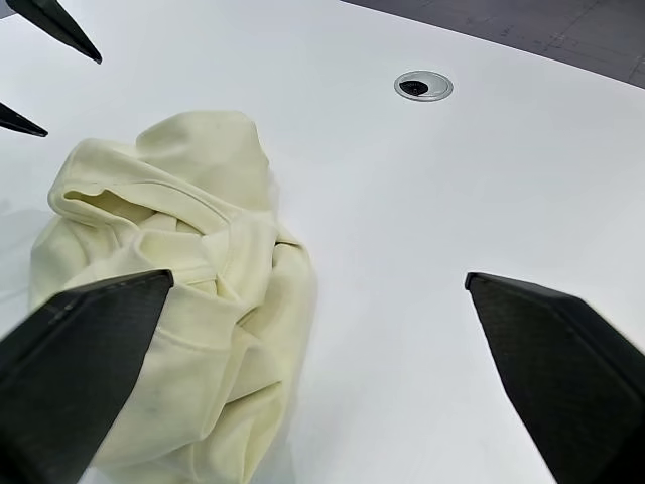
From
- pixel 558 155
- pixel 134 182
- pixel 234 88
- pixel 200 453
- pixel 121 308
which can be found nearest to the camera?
pixel 121 308

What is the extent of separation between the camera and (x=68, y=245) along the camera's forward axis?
183 millimetres

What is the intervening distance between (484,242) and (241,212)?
0.540ft

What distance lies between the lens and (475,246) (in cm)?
21.0

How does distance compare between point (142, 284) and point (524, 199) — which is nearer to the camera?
point (142, 284)

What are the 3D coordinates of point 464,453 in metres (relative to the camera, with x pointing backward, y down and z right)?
(-0.143, 0.091, 0.066)

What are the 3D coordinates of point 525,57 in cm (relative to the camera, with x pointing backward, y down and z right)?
(-34.7, -23.0, 23.2)

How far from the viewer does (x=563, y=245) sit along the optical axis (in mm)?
208

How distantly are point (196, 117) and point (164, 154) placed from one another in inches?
1.32

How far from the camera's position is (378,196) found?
238 mm

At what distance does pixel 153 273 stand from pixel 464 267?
180 millimetres

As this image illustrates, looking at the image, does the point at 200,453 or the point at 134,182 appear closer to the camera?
the point at 200,453

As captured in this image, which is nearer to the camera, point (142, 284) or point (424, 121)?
point (142, 284)

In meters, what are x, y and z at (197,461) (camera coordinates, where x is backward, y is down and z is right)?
(-0.131, 0.086, -0.054)

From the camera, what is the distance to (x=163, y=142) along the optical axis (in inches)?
8.29

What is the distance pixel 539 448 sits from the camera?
0.07m

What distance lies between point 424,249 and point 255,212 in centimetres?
11.7

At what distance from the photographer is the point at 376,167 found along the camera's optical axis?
256mm

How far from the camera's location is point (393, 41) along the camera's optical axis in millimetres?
382

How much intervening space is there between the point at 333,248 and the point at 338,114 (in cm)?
16.1

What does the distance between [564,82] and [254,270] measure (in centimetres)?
38.1

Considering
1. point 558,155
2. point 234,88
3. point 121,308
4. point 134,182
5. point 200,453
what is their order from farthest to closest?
point 234,88 > point 558,155 > point 134,182 > point 200,453 > point 121,308

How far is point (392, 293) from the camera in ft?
0.63
